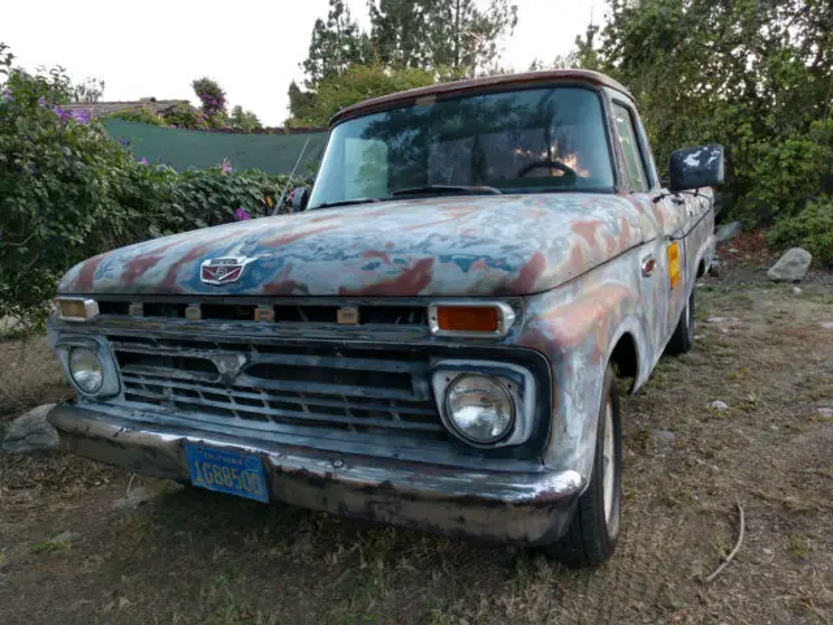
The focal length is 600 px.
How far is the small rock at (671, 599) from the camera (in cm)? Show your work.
Opposite edges: (655, 596), (687, 596)
Physical size: about 10.6 cm
Apparent size = 687 - 655 = 32 px
Distance from the camera = focal length * physical size / apparent size = 600 * 10.6 / 32 = 198.8 cm
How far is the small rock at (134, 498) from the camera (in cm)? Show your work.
Opposite edges: (114, 509), (150, 491)
Physical size: about 19.9 cm
Apparent size = sqrt((150 - 114)^2 + (509 - 491)^2) = 40 px
Distance from the camera = focal length * physical size / apparent size = 600 * 19.9 / 40 = 298.5 cm
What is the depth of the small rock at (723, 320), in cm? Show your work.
Opposite edges: (707, 319), (739, 320)
Physical size: about 31.4 cm
Apparent size = sqrt((739 - 707)^2 + (320 - 319)^2) = 32 px
Distance from the camera = focal length * physical size / apparent size = 600 * 31.4 / 32 = 588.8 cm
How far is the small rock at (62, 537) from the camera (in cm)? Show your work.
Opposite edges: (50, 539), (74, 535)
Physical size: about 10.8 cm
Apparent size = sqrt((74 - 50)^2 + (539 - 535)^2) = 24 px
Distance from the camera = focal length * physical size / apparent size = 600 * 10.8 / 24 = 270.0 cm
